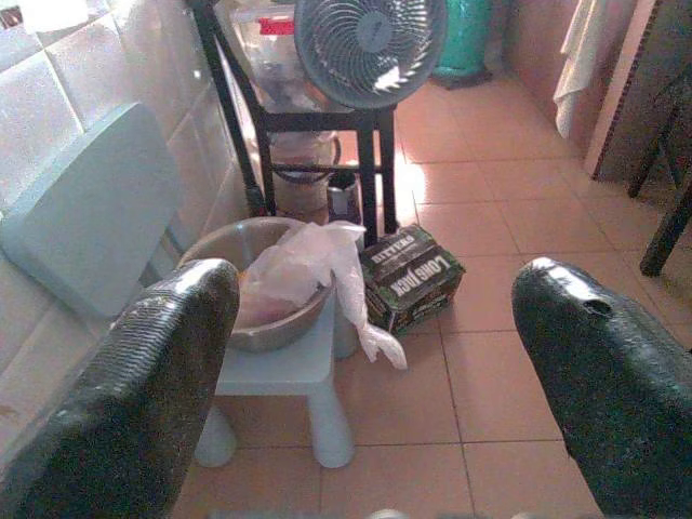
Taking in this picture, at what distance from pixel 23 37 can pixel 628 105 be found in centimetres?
149.6

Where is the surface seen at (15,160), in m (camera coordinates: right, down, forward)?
(-0.370, -0.108, 0.485)

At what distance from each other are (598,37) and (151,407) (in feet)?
5.59

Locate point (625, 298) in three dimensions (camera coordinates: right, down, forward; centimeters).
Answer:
(4.8, 0.7, 7.6)

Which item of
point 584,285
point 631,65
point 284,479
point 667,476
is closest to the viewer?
point 667,476

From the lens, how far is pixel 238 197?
1.20m

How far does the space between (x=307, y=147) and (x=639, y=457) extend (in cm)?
122.0

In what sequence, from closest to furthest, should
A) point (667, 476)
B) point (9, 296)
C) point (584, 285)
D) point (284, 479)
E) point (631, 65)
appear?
point (667, 476) → point (584, 285) → point (9, 296) → point (284, 479) → point (631, 65)

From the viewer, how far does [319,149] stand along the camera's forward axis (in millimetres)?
1251

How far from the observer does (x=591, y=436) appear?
0.07 metres

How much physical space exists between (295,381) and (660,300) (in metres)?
0.94

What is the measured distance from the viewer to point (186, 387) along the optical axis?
0.07m

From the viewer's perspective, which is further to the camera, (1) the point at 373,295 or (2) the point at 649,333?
(1) the point at 373,295

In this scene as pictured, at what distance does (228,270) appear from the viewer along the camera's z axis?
0.10m

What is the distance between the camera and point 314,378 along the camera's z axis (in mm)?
712

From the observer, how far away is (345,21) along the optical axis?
66.8 centimetres

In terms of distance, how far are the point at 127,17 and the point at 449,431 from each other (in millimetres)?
939

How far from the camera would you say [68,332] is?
0.56 metres

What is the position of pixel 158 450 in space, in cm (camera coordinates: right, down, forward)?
(-2.8, 2.8, 6.5)

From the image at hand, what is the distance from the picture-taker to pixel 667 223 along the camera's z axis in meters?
1.07

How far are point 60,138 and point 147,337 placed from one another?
61.4 centimetres

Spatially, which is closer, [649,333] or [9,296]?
[649,333]
